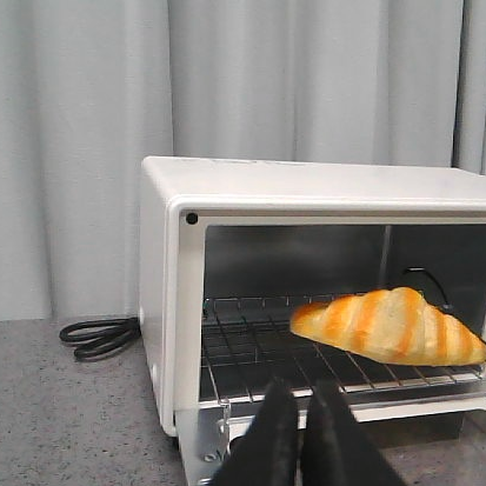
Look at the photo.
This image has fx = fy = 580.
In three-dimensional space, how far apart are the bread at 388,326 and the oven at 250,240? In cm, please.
~21.0 cm
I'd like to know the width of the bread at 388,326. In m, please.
~0.058 m
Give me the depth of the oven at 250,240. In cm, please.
~59.7 cm
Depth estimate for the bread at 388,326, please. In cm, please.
~44.0 cm
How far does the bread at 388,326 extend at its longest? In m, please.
~0.140 m
